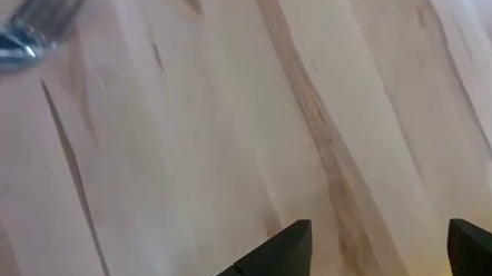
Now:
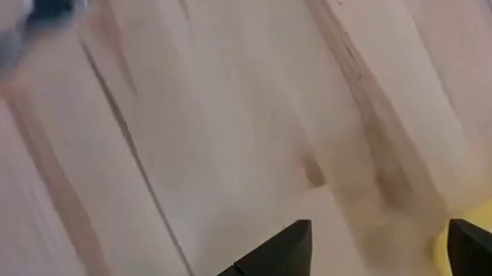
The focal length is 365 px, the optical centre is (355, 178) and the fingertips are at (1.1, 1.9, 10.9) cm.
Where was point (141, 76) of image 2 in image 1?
[104, 121]
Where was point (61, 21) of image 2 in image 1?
[24, 56]
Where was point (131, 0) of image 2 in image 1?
[106, 50]
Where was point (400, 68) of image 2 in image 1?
[369, 134]
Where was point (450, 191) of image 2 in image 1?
[413, 264]
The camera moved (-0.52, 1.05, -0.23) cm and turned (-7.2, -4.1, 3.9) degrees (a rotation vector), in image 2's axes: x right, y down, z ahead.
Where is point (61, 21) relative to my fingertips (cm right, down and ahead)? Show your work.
In image 1: (24, 56)
Lens distortion: small
Without the rotation = (24, 56) rotated by (7.2, 4.1, -3.9) degrees = (47, 34)
Shift in x = 47 − 61 = -14 px
Pixels from centre = 47 − 355 = -308 px
Depth = (focal length × move right − pixels from centre × move ahead) / shift = (365 × (-0.52) − (-308) × (-0.23)) / (-14) = (-189.8 − 70.84) / (-14) = -260.64 / (-14) = 18.6 cm
Right of the camera ≈ -15.2 cm
Down from the camera ≈ -8.1 cm
Offset = (right, down, depth) − fingertips = (-15.2, -8.1, 18.6) − (1.1, 1.9, 10.9) = (-16.3, -10.0, 7.7) cm
Would the fingertips close on that exact spot? no
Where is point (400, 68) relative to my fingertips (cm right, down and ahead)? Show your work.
In image 1: (369, 134)
Lens distortion: small
Without the rotation = (369, 134) rotated by (7.2, 4.1, -3.9) degrees = (391, 84)
Shift in y = 84 − 68 = 16 px
Pixels from centre = 84 − 178 = -94 px
Depth = (focal length × move down − pixels from centre × move ahead) / shift = (365 × 1.05 − (-94) × (-0.23)) / 16 = (383.25 − 21.62) / 16 = 361.63 / 16 = 22.6 cm
Right of the camera = (x − centre x) × depth / focal length = (400 − 355) × 22.6 / 365 = 2.8 cm
Down from the camera = (y − centre y) × depth / focal length = (68 − 178) × 22.6 / 365 = -6.8 cm
Offset = (right, down, depth) − fingertips = (2.8, -6.8, 22.6) − (1.1, 1.9, 10.9) = (1.7, -8.7, 11.7) cm
Would the fingertips close on that exact spot? no
